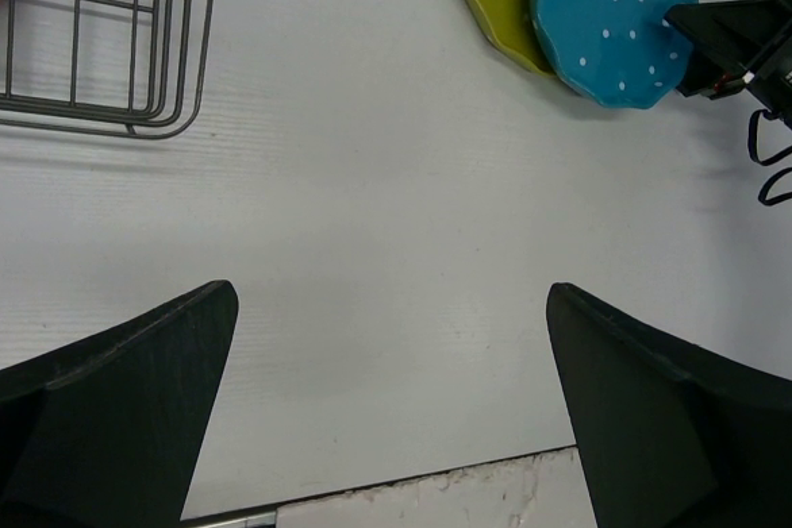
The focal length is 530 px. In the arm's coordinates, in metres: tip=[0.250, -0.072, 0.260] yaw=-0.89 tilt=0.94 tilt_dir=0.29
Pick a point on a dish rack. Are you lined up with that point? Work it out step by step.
Dish rack: at (96, 35)
Going straight down, the gripper lands at: (237, 240)
Gap right in the picture ≈ -0.084 m
Gap up in the picture ≈ 0.128 m
Picture right, in the arm's axes = (cos(yaw), sin(yaw)) = (cos(-0.89), sin(-0.89)) = (0.629, -0.777)
Picture up, in the arm's axes = (-sin(yaw), cos(yaw)) = (0.777, 0.629)
Move = gap right * picture right + gap up * picture up = -0.084 * (0.629, -0.777) + 0.128 * (0.777, 0.629) = (0.047, 0.146) m
New position = tip + move = (0.250, -0.072) + (0.047, 0.146) = (0.297, 0.074) m
Distance to move = sqrt(0.047^2 + 0.146^2) = 0.153 m
Lined up (within 0.02 m)? 0.153 >= 0.02, so no
